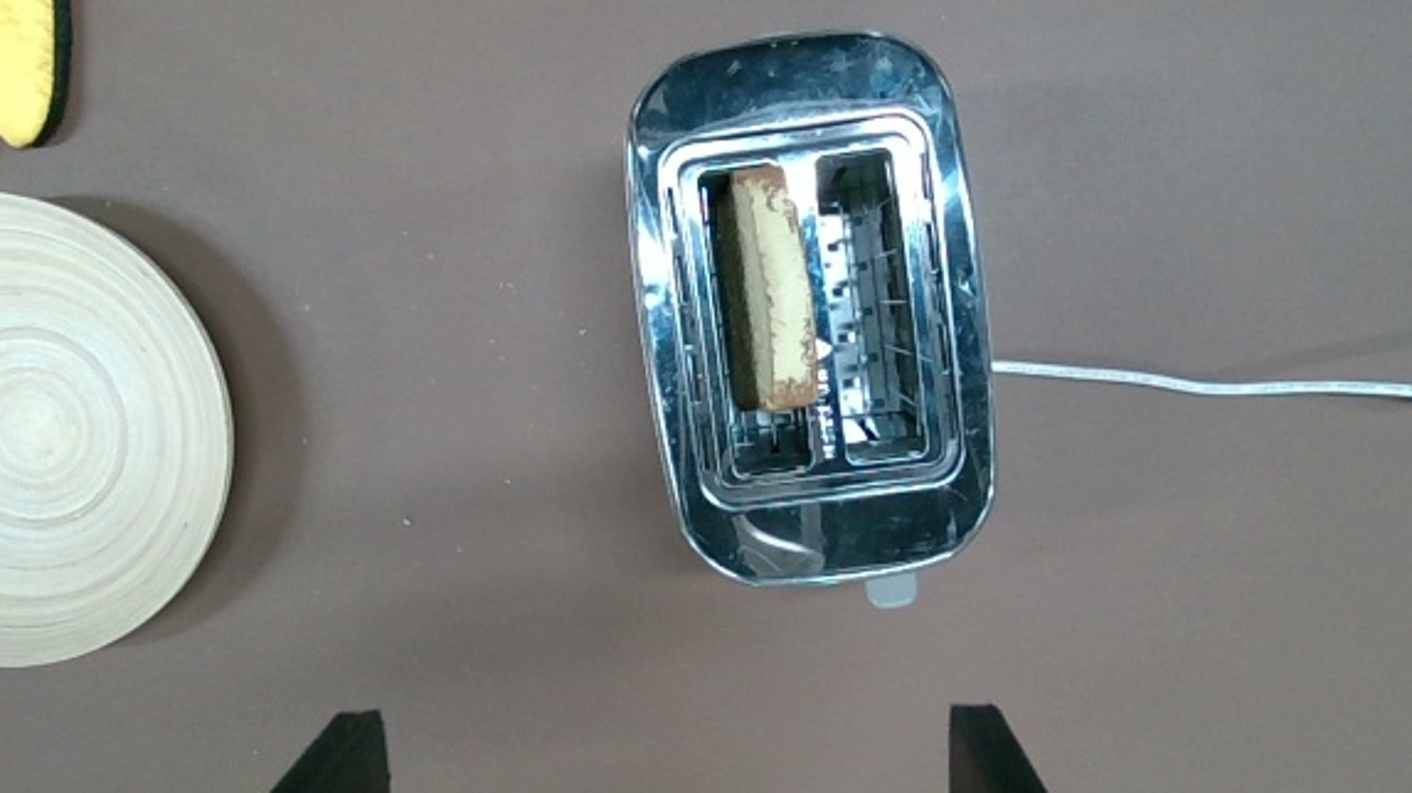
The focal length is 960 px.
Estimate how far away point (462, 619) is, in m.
0.64
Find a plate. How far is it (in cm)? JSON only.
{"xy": [82, 392], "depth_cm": 61.8}
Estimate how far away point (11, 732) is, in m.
0.66
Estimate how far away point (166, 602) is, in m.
0.61
